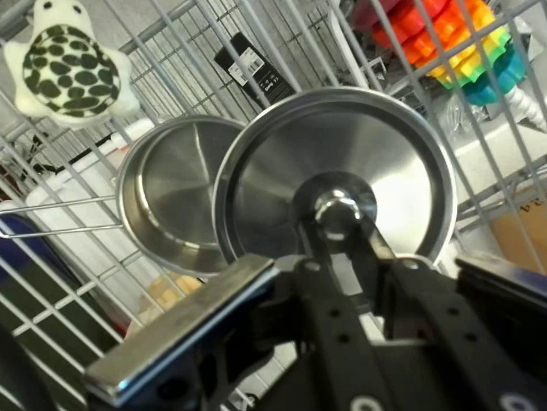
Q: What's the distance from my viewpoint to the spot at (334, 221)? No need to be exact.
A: Roughly 166 millimeters.
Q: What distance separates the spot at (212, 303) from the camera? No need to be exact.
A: Roughly 106 millimeters.
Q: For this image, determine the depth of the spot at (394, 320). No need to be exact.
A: Roughly 123 millimeters.
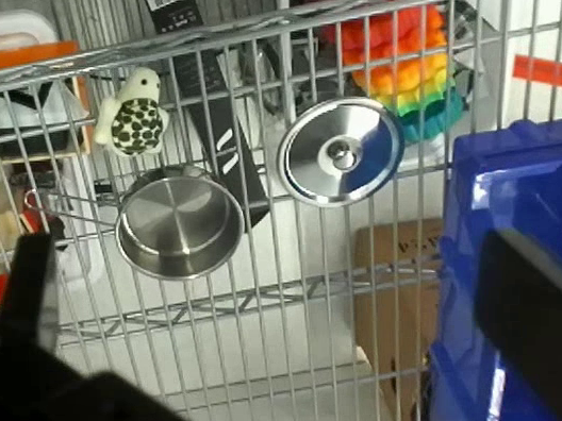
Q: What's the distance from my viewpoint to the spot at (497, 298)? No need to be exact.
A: Roughly 167 millimeters.
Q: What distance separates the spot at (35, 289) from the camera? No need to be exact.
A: Roughly 128 millimeters.
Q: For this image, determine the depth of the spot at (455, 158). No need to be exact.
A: Roughly 630 millimeters.
